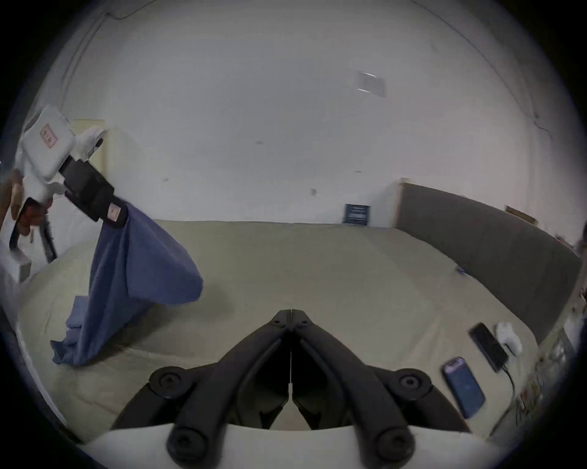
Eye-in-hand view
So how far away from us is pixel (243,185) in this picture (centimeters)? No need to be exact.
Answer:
98 centimeters
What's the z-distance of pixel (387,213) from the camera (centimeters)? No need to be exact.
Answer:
112 centimeters
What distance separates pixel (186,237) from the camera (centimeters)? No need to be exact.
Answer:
72 centimeters
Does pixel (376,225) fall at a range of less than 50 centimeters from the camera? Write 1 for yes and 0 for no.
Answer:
0
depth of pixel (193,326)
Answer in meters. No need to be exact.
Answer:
0.29 meters
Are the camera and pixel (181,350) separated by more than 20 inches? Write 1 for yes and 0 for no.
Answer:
0
